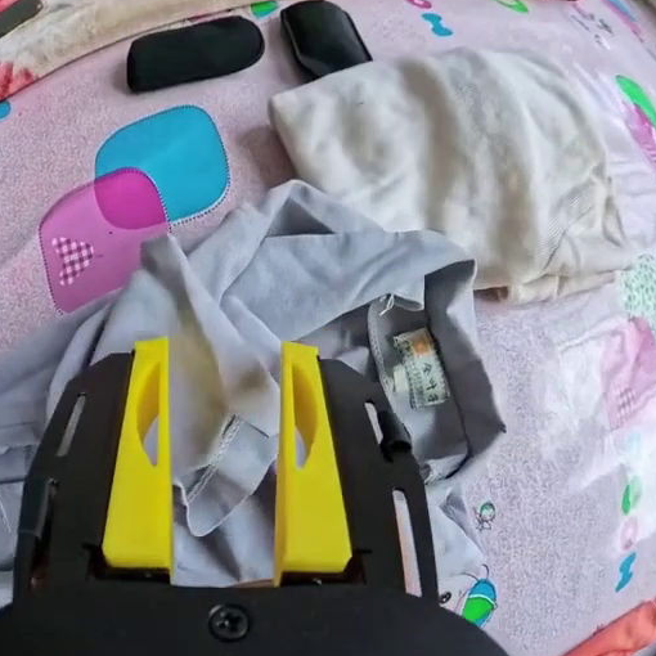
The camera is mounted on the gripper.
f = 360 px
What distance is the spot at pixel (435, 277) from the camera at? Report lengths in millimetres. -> Its depth is about 276 mm.
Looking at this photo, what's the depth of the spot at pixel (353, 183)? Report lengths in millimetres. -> 307 mm, roughly.
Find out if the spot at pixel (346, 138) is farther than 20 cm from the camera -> yes
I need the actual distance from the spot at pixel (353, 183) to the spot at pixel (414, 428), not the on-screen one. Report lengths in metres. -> About 0.21 m apart.
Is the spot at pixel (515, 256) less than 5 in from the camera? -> no
